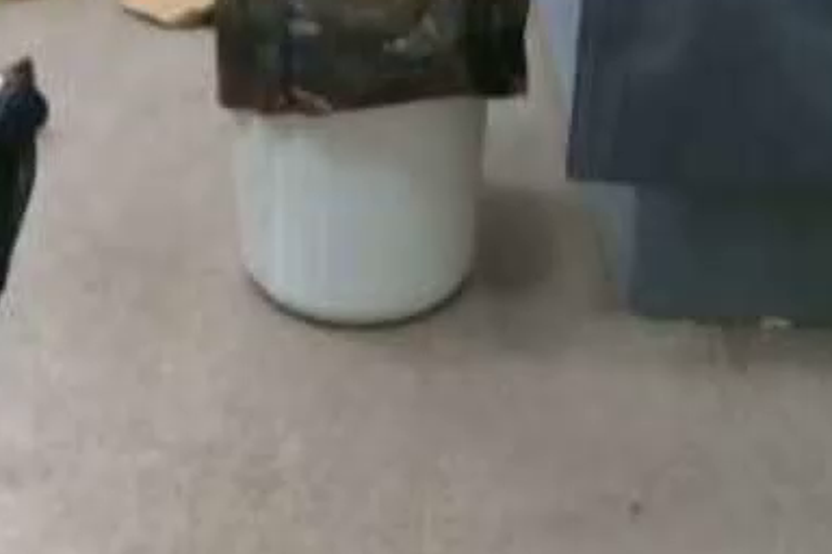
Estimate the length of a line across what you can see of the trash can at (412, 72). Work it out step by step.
Real size: about 22.9 cm
Endpoints: (220, 87), (524, 64)
Apparent size = sqrt((524 - 220)^2 + (87 - 64)^2) = 305 px
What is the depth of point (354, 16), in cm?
73.5
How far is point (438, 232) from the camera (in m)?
0.819
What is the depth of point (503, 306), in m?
0.851
